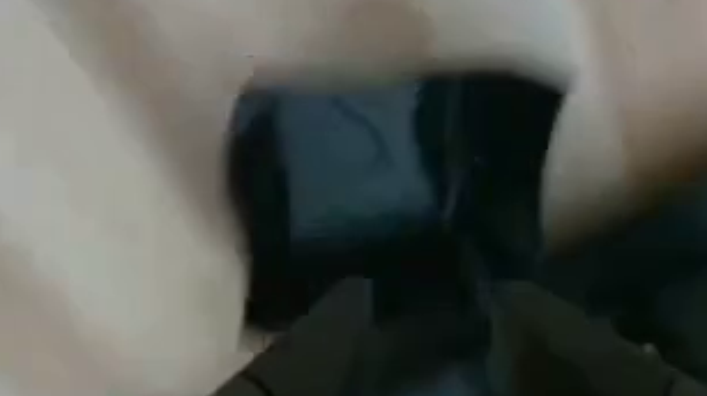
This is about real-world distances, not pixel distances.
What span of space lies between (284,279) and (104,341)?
64 mm

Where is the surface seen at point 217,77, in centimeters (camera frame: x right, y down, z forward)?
(-3.7, -3.3, 20.1)

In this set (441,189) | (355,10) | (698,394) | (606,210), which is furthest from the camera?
(606,210)

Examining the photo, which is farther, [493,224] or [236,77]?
[493,224]

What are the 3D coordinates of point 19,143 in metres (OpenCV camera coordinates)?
(-0.091, -0.015, 0.203)

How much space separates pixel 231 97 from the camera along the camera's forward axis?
0.205 metres

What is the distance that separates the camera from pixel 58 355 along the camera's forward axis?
24.7 centimetres

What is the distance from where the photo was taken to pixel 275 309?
0.802 feet

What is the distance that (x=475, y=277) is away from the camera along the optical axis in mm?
229

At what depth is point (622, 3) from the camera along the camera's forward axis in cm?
20.7

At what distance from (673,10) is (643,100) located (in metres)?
0.029

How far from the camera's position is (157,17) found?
0.623ft

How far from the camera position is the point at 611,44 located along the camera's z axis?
0.214 metres

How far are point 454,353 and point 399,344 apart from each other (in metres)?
0.017

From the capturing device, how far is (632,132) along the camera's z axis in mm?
233

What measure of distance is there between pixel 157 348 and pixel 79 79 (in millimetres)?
99

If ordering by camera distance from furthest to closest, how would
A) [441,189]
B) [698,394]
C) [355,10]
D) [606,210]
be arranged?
[606,210] > [441,189] > [355,10] > [698,394]

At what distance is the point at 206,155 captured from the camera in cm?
21.4

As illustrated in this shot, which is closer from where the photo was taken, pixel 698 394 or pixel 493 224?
pixel 698 394

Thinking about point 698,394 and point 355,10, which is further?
point 355,10

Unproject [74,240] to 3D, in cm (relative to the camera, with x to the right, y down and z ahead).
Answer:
(-8.3, 1.3, 22.3)

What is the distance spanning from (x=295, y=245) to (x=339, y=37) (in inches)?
2.60

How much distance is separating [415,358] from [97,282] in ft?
0.333
